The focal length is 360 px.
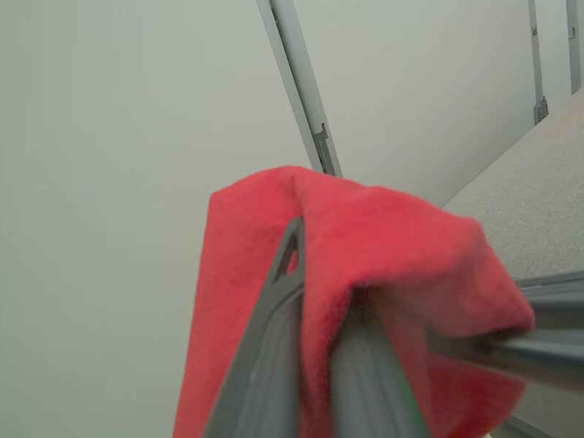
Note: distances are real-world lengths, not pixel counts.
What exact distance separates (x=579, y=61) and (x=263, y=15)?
1269 mm

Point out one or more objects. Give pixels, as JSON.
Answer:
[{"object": "red cloth", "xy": [380, 242]}]

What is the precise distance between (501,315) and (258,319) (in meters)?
0.060

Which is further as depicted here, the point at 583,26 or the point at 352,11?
the point at 583,26

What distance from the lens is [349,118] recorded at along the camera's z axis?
770mm

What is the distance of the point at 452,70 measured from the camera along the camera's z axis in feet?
3.145

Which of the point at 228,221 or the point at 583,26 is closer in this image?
the point at 228,221

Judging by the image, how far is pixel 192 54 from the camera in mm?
563

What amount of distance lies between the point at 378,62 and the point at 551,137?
15.74 inches

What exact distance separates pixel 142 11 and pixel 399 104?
0.596 m

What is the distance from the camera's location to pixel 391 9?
78.5cm

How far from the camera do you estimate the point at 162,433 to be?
627 mm

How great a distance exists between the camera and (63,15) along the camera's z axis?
18.30 inches

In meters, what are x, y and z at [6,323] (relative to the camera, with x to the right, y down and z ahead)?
(-0.368, 0.135, 0.483)

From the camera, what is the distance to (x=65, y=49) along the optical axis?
1.549 ft

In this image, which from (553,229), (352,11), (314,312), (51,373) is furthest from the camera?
(352,11)

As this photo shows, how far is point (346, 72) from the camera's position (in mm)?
741

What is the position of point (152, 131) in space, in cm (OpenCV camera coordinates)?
(-21.0, -13.3, 54.9)
